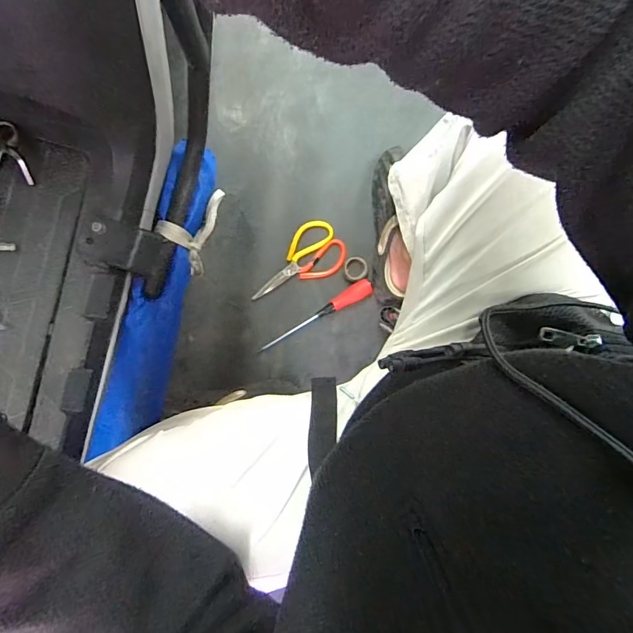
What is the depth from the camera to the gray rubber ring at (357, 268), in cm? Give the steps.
Edge pixels: (355, 256), (354, 282)
Actual size across the view: about 5.3 cm
Size in pixels = sqrt((355 - 354)^2 + (282 - 256)^2) = 26 px
Focal length: about 430 px
Distance = focal length * actual size / size in pixels = 430 * 5.3 / 26 = 87.7 cm
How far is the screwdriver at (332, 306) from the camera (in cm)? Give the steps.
Edge pixels: (260, 348), (373, 289)
Actual size across the view: about 25.2 cm
Size in pixels = sqrt((373 - 260)^2 + (348 - 289)^2) = 127 px
Distance = focal length * actual size / size in pixels = 430 * 25.2 / 127 = 85.3 cm
